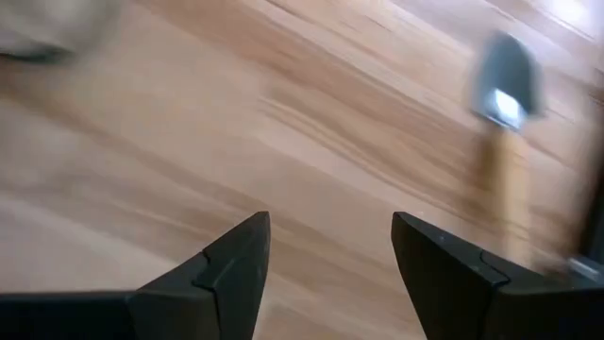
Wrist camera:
If the hand sits mid-frame, which side of it, left or right, has less room to spare because of the trowel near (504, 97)?
=> right
Which side edge, left or right, would the wooden handle leave the frame through if it took the shortest horizontal path out?
=> right
If this image loads line by line from the top down, which of the trowel or the wooden handle appears on screen first?
=> the trowel
